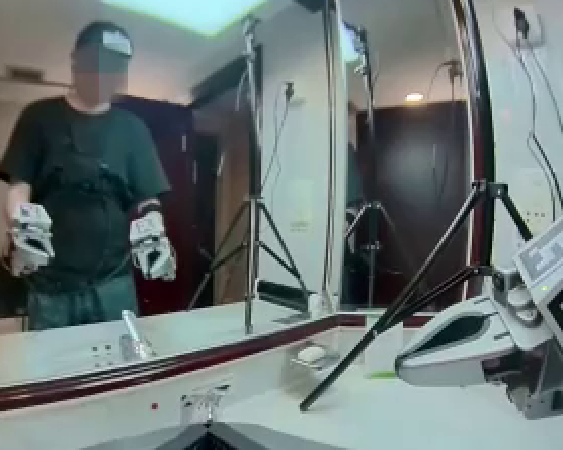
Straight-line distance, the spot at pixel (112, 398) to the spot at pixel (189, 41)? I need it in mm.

About 1817 mm.

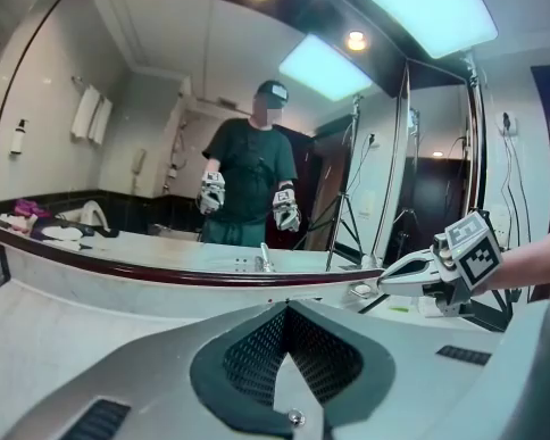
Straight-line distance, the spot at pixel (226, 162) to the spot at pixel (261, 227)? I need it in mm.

About 453 mm.

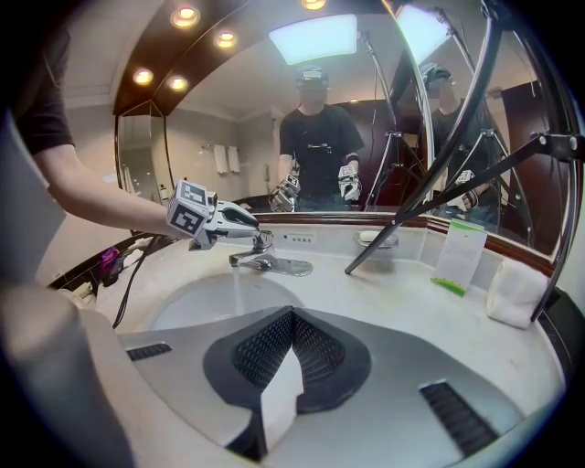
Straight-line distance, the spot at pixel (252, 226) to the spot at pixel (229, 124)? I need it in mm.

About 2090 mm.

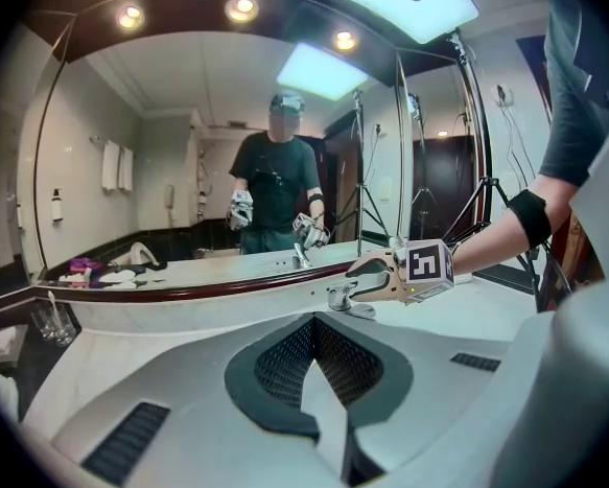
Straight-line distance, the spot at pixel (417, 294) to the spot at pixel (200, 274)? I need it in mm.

About 827 mm.

